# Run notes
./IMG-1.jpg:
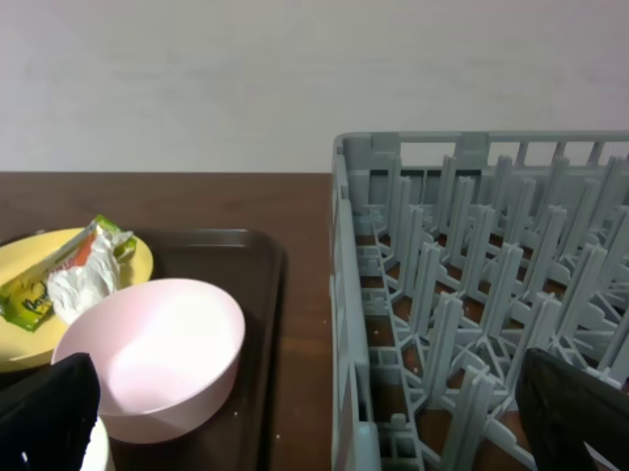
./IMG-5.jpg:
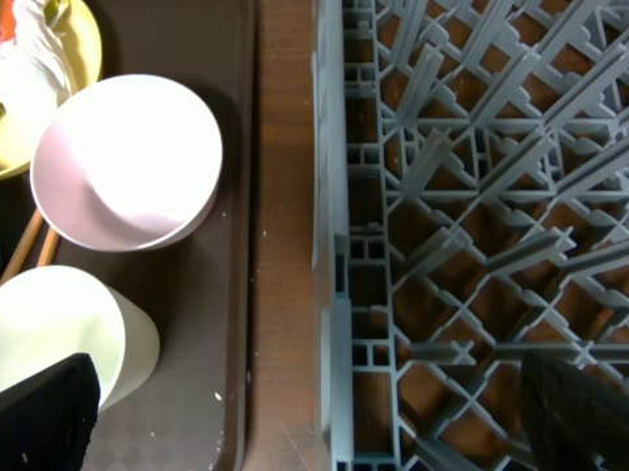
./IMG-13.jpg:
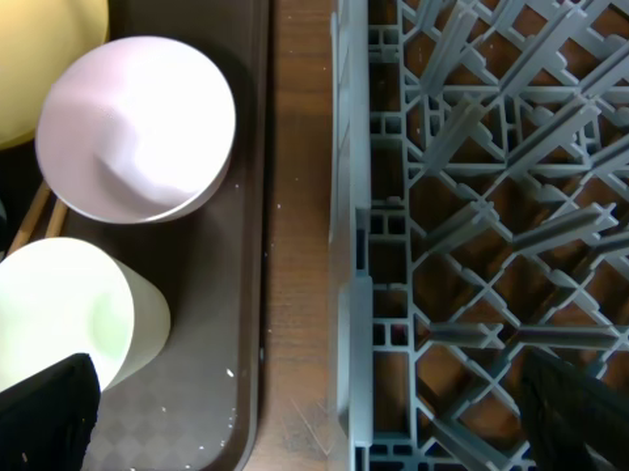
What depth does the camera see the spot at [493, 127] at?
approx. 11 inches

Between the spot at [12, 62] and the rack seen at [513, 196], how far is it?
approx. 14 inches

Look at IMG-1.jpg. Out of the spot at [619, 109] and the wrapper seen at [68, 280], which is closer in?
the wrapper seen at [68, 280]

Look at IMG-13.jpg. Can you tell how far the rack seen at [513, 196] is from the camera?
approx. 11 inches

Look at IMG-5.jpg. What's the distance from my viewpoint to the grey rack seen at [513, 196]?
approx. 11 inches

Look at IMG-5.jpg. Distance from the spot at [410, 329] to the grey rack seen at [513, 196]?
approx. 4 inches

